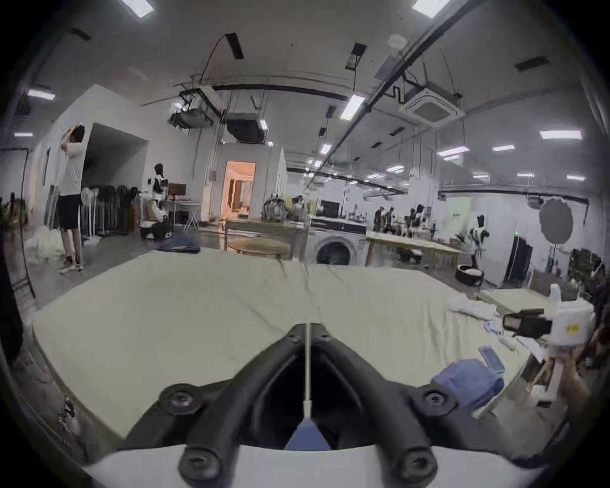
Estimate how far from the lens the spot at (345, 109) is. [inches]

135.7 in

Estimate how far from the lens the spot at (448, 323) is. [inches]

22.6 in

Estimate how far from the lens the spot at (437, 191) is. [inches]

229.8 in

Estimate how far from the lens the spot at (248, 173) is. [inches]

245.5 in

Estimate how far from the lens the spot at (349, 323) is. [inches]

22.9 in

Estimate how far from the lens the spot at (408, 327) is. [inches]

22.2 in

